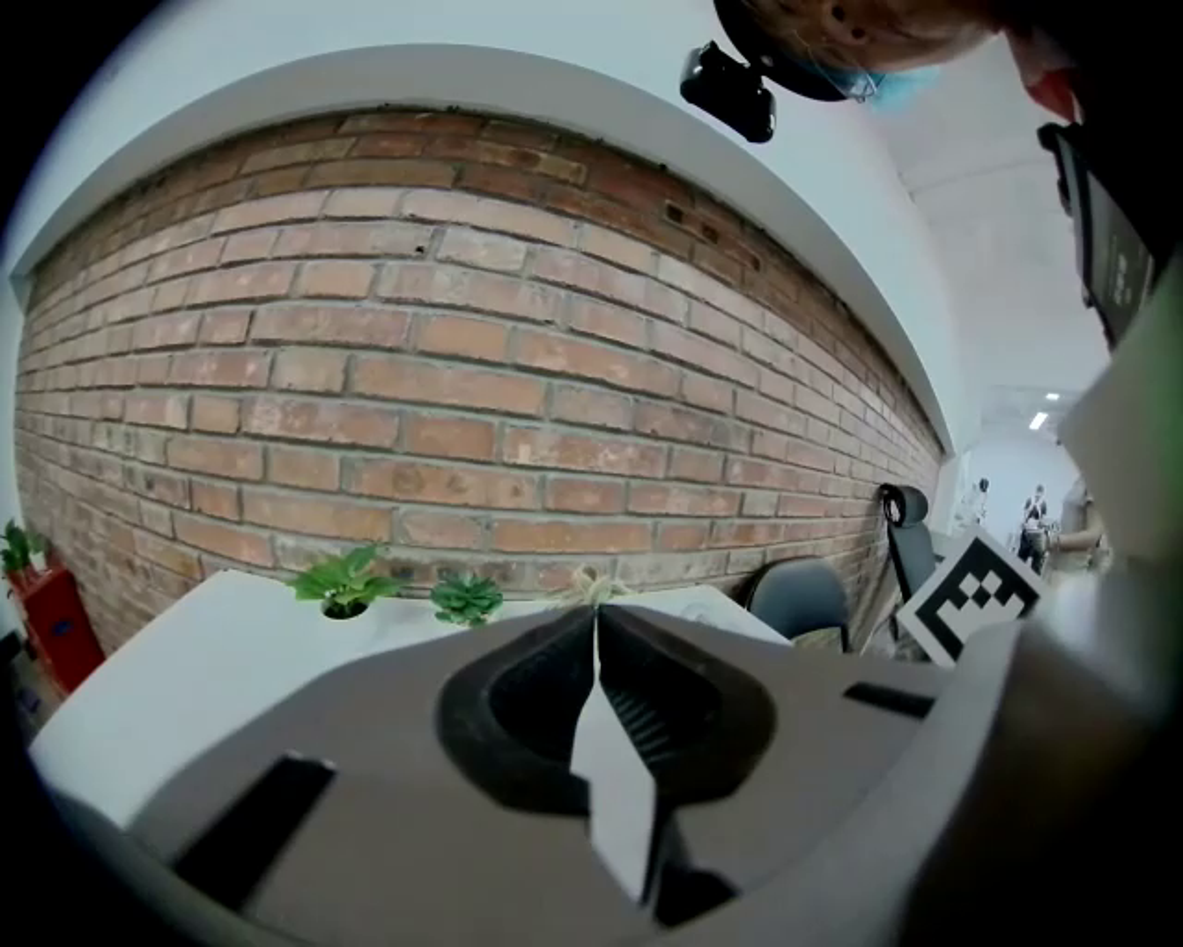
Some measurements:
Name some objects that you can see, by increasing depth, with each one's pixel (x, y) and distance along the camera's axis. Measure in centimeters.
green leafy plant: [466, 602], 24.0 cm
dark gray chair: [793, 598], 49.3 cm

